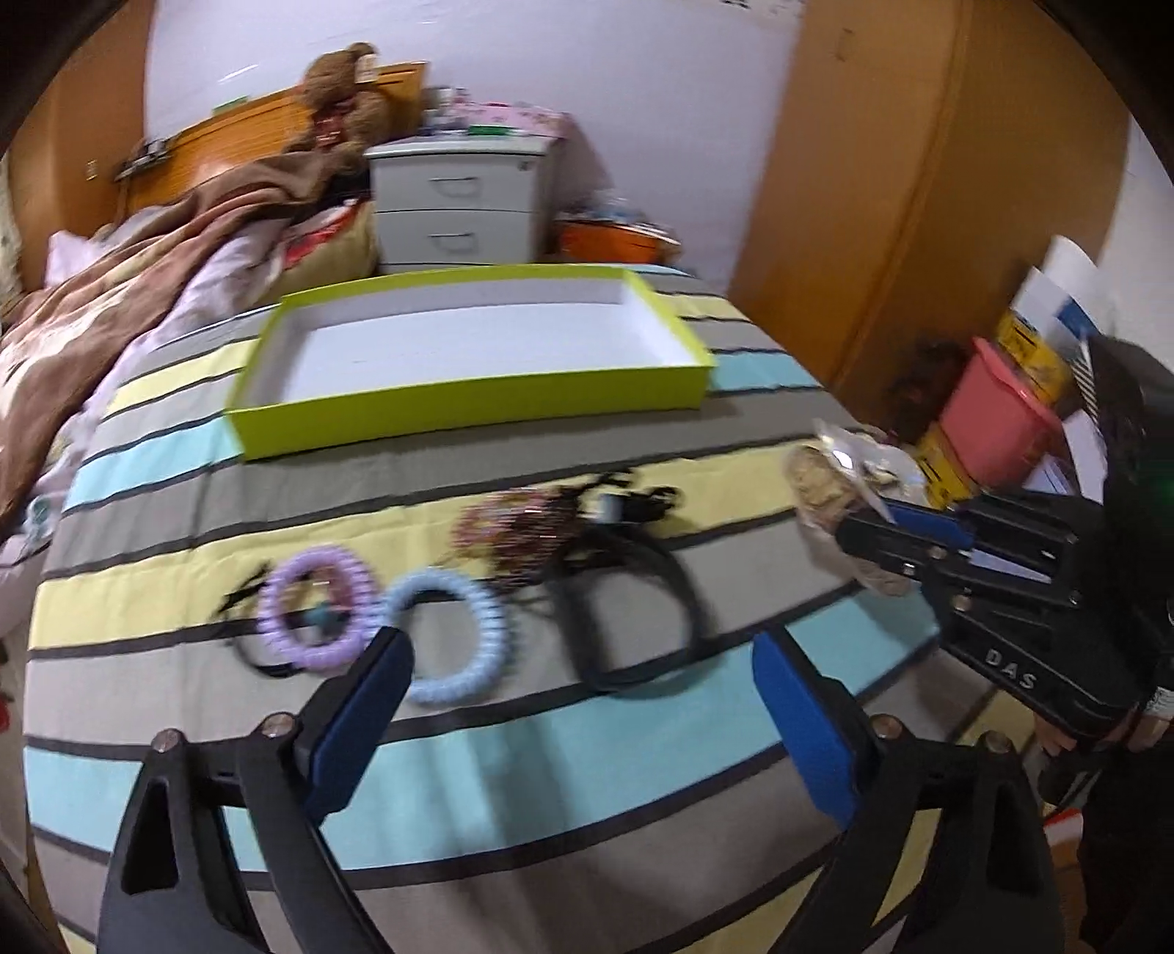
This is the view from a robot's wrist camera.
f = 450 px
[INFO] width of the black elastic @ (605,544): 52 mm
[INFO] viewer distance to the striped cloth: 123 mm
